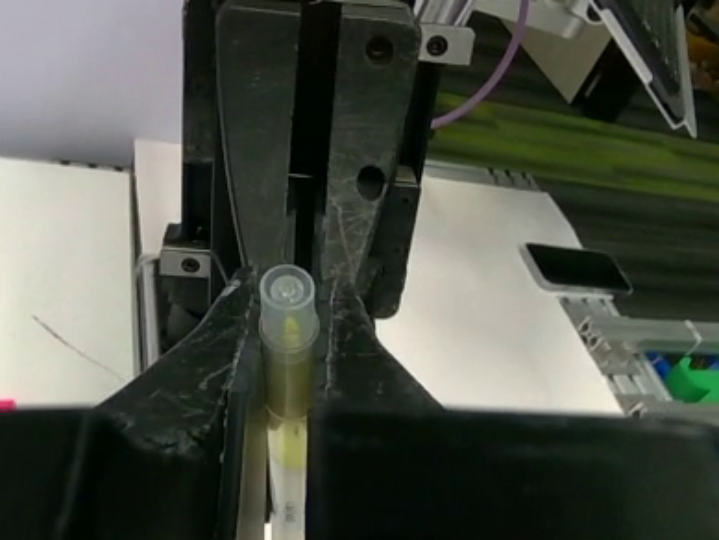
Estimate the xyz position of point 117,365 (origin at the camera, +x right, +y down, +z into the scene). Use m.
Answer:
(-0.208, 0.081, 0.623)

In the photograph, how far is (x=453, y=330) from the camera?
809mm

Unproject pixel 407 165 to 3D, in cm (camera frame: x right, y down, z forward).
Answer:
(1.4, -3.2, 22.1)

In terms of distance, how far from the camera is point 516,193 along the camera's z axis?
3.480ft

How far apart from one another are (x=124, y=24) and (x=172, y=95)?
3.90 inches

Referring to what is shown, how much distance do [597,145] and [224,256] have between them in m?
3.444

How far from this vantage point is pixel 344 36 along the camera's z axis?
0.176 meters

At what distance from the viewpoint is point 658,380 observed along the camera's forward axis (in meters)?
0.873

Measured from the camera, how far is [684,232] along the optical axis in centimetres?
309.2

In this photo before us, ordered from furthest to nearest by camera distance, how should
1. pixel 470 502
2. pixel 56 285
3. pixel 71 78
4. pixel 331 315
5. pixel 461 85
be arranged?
pixel 461 85, pixel 71 78, pixel 56 285, pixel 331 315, pixel 470 502

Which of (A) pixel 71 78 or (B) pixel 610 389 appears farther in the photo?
(B) pixel 610 389

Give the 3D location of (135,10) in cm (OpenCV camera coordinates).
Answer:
(-22.7, -26.3, 70.8)

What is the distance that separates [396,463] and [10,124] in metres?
0.840

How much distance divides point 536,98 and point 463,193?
2.733 metres

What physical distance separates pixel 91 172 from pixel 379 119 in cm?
66.6

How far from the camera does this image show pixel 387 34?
6.99 inches

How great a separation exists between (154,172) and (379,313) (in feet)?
2.049

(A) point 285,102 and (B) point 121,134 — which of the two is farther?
(B) point 121,134

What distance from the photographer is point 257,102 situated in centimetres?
17.9

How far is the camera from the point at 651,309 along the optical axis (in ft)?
8.538

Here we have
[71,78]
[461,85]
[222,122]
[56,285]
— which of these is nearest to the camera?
[222,122]

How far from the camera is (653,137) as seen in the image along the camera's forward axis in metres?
3.705
